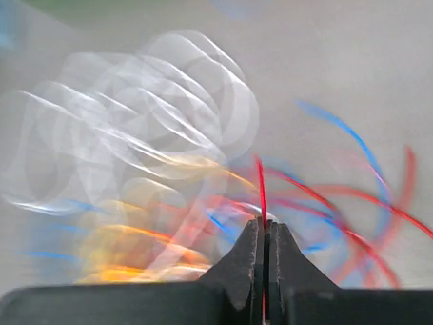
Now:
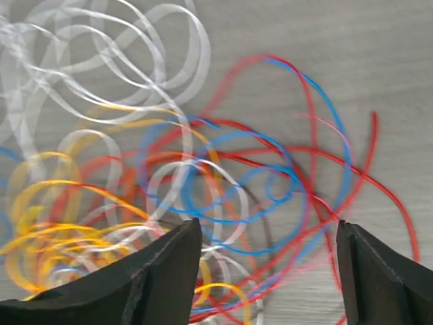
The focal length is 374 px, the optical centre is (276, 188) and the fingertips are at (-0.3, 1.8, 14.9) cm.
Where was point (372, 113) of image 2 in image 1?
[406, 149]
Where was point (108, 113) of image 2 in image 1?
[164, 165]
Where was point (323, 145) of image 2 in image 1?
[359, 186]
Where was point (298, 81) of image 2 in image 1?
[333, 126]
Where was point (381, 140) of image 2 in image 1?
[416, 175]
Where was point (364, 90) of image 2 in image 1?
[395, 128]
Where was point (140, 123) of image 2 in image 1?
[194, 173]
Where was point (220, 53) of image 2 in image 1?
[264, 108]
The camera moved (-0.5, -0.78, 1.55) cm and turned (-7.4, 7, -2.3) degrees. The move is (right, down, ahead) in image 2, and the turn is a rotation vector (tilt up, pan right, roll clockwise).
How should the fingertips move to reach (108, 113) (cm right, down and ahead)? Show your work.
In image 1: (164, 165)
Lens distortion: small
With the camera's turn undone = (164, 165) rotated by (7.4, -7, 2.3) degrees = (112, 108)
Shift in y = 108 − 113 = -5 px, too small to triangulate
Depth by eye ≈ 31.2 cm
Right of the camera = (x − centre x) × depth ÷ focal length = (108 − 276) × 31.2 ÷ 374 = -14.0 cm
Down from the camera = (y − centre y) × depth ÷ focal length = (113 − 188) × 31.2 ÷ 374 = -6.3 cm
From the fingertips = (right, down, depth) − fingertips = (-14.0, -6.3, 31.2) − (-0.3, 1.8, 14.9) = (-13.7, -8.1, 16.3) cm
Is that point where the fingertips would close? no
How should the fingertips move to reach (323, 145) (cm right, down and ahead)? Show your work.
In image 1: (359, 186)
Lens distortion: small
With the camera's turn undone = (359, 186) rotated by (7.4, -7, 2.3) degrees = (314, 140)
Shift in x = 314 − 323 = -9 px, too small to triangulate
Depth by eye ≈ 27.5 cm
Right of the camera = (x − centre x) × depth ÷ focal length = (323 − 276) × 27.5 ÷ 374 = 3.5 cm
Down from the camera = (y − centre y) × depth ÷ focal length = (145 − 188) × 27.5 ÷ 374 = -3.2 cm
From the fingertips = (right, down, depth) − fingertips = (3.5, -3.2, 27.5) − (-0.3, 1.8, 14.9) = (3.8, -5.0, 12.6) cm
Is that point where the fingertips would close? no
